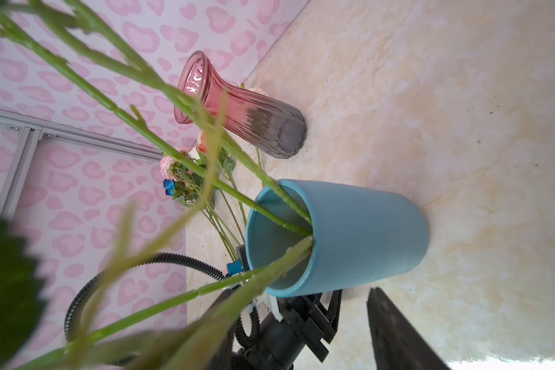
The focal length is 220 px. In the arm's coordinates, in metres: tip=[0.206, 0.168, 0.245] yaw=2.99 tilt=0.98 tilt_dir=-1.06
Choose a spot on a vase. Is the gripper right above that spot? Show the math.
Vase: at (264, 120)
Spot straight below the gripper: (429, 258)
Offset right in the picture ≈ -0.197 m
Offset up in the picture ≈ 0.205 m
Picture right, in the arm's axes = (cos(yaw), sin(yaw)) = (cos(2.99), sin(2.99)) = (-0.989, 0.151)
Picture up, in the arm's axes = (-sin(yaw), cos(yaw)) = (-0.151, -0.989)
Move = offset right * picture right + offset up * picture up = -0.197 * (-0.989, 0.151) + 0.205 * (-0.151, -0.989) = (0.164, -0.232) m
Goal = tip + move = (0.206, 0.168) + (0.164, -0.232) = (0.370, -0.064) m
Length of the move = sqrt(0.164^2 + (-0.232)^2) = 0.284 m
Lined up (within 0.02 m)? 0.284 >= 0.02, so no
